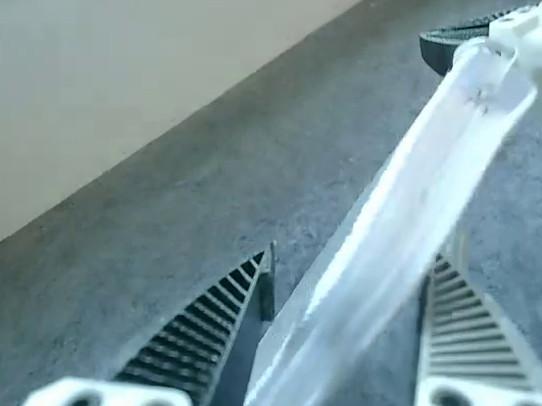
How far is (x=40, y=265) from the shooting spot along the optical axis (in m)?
0.55

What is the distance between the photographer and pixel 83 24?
1.733 feet

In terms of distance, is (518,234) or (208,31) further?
(208,31)

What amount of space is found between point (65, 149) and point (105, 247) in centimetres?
13.8

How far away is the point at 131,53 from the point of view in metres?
0.57

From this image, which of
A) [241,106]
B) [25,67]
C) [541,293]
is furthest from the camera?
[241,106]

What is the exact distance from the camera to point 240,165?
56.2 centimetres

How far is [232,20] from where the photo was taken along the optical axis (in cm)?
64.0

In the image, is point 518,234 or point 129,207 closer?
point 518,234

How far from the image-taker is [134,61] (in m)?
0.58

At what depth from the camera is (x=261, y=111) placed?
0.64m

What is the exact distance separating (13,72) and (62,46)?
5.9 cm

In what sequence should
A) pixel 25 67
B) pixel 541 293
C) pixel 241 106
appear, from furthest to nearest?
pixel 241 106, pixel 25 67, pixel 541 293

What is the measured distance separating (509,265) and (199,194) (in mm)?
336

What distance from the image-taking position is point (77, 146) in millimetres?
581

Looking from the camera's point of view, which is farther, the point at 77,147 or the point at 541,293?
the point at 77,147

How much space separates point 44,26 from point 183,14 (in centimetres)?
16.5

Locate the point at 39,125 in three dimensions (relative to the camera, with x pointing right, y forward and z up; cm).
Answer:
(-26.7, 54.3, 8.9)

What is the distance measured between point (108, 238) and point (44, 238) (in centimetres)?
11.1

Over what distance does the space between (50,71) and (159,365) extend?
0.52 metres

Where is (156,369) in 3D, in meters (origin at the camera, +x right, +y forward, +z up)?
(-0.022, 0.092, -0.032)

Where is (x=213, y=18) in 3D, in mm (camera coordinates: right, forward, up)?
(-77, 618, 248)

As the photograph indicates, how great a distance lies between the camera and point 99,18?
53.6 centimetres
